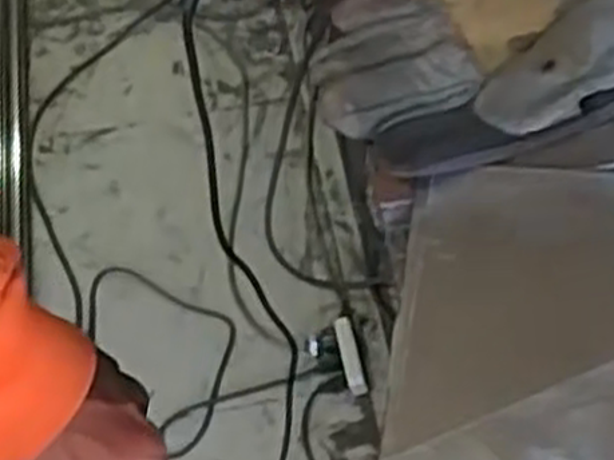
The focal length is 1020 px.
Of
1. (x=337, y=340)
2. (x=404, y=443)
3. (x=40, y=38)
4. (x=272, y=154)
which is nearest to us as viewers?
(x=404, y=443)

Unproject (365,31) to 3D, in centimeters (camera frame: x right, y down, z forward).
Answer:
(3.5, -11.8, 60.2)

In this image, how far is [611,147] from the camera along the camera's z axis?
0.542 metres

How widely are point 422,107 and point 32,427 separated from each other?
0.956 ft

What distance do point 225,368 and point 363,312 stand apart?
0.729 feet

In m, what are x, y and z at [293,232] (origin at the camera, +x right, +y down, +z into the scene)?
(-0.021, 0.003, 1.699)

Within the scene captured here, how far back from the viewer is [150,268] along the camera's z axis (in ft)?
5.426

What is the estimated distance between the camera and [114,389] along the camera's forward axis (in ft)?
1.344

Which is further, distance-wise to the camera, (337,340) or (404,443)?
(337,340)

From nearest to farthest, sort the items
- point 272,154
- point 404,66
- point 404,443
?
point 404,443, point 404,66, point 272,154

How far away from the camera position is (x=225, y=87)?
1.880m

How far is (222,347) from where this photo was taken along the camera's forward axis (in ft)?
5.108

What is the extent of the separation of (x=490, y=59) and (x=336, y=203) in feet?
3.599

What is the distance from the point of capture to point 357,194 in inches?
64.50

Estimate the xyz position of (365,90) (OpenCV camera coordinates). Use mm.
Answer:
(34, -79, 571)

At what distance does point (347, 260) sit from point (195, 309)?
248 millimetres

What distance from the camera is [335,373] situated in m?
1.461

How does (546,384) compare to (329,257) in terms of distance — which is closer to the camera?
(546,384)

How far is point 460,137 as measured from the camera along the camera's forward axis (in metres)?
0.543

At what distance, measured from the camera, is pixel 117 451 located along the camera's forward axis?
1.292 feet

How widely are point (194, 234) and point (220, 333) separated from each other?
0.184m

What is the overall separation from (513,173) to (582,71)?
7.4 centimetres

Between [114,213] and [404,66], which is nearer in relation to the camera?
[404,66]
